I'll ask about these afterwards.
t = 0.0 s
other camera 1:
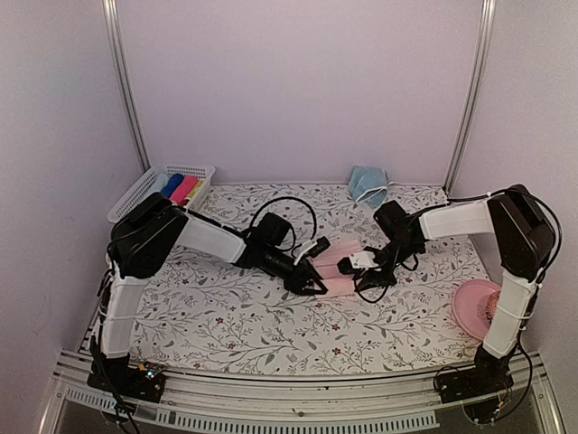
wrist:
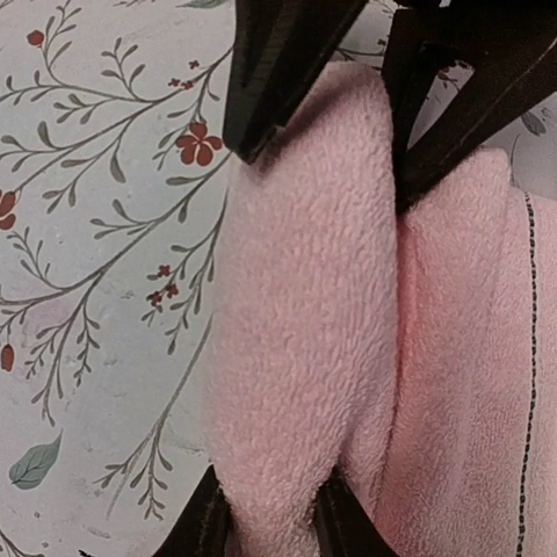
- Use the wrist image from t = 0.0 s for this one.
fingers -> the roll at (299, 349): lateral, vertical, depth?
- Right 5 millimetres; up 43 millimetres; back 2 millimetres
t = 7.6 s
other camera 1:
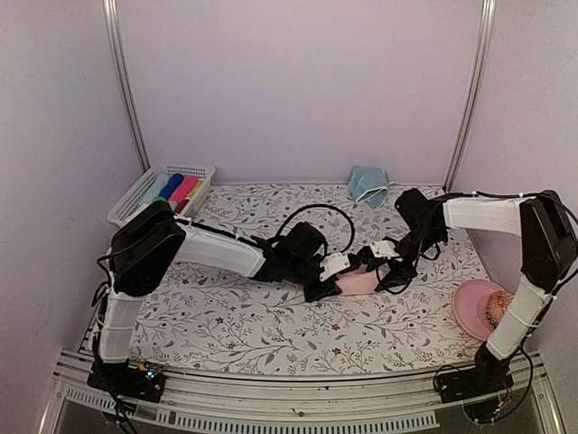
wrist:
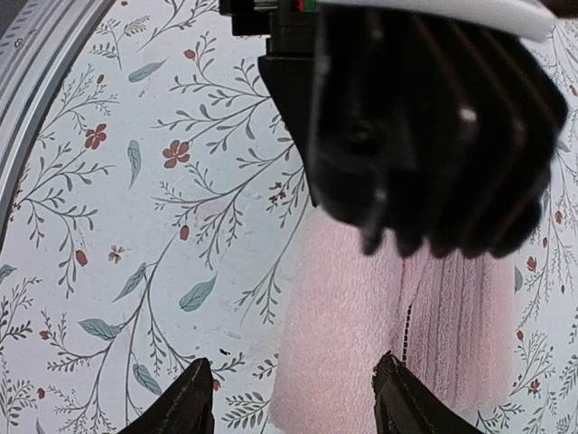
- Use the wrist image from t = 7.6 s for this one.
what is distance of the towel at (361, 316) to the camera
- Approx. 121 millimetres
